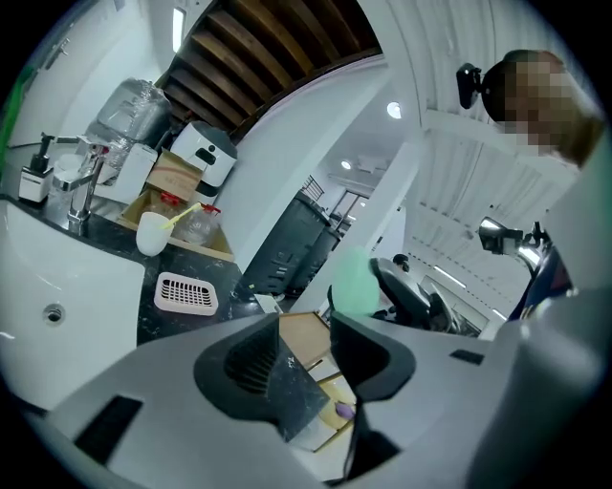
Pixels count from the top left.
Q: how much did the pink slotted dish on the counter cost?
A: can't tell from the photo
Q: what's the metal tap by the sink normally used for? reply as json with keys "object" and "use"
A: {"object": "tap", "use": "running water for washing"}
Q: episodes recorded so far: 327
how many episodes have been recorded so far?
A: 327 episodes
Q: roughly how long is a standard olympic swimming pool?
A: an olympic swimming pool is 50 metres long.
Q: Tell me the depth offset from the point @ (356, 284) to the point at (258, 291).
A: 1017 mm
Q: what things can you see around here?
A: there's a white sink, a tap, a pump bottle, a white cup with a yellow handle sticking out, a pink slotted dish, a cardboard box, wooden stairs and a person with a blurred face.
